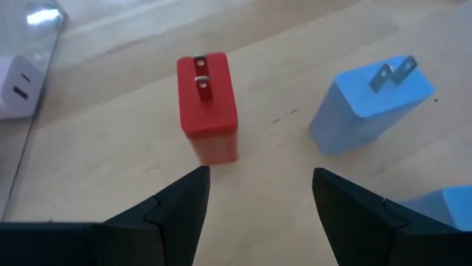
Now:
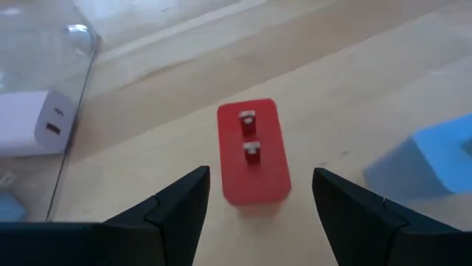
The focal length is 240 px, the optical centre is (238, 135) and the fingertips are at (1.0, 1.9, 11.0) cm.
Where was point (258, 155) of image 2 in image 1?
[210, 92]
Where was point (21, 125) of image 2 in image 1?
out of view
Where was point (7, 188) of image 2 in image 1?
out of view
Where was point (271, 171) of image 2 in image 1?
[222, 107]
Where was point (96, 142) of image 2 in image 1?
[65, 109]
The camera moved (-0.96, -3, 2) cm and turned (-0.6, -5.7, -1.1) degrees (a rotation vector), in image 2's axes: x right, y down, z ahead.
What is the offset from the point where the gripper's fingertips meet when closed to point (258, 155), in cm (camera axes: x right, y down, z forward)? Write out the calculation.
Match in image 1: (210, 92)
Lens distortion: small
Corrected for the turn = (210, 92) rotated by (0.6, 5.7, 1.1) degrees = (235, 89)
Shift in y = 89 - 155 = -66 px
Pixels from centre = 89 - 135 = -46 px
Depth = (focal length * move down - pixels from centre * move ahead) / shift = (240 * (-3) - (-46) * 2) / (-66) = (-720 - (-92)) / (-66) = -628 / (-66) = 9.5 cm
Right of the camera = (x - centre x) * depth / focal length = (258 - 238) * 9.5 / 240 = 0.8 cm
Down from the camera = (y - centre y) * depth / focal length = (155 - 135) * 9.5 / 240 = 0.8 cm
From the fingertips = (right, down, depth) - fingertips = (0.8, 0.8, 9.5) - (1.0, 1.9, 11.0) = (-0.2, -1.1, -1.5) cm
Between the fingers? maybe
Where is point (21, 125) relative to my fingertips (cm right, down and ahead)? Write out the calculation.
Match in image 1: out of view, so can't triangulate
Depth by eye ~ 14.8 cm
Right of the camera ~ -13.6 cm
Down from the camera ~ -0.6 cm
From the fingertips = (right, down, depth) - fingertips = (-13.6, -0.6, 14.8) - (1.0, 1.9, 11.0) = (-14.6, -2.5, 3.8) cm
Between the fingers? no
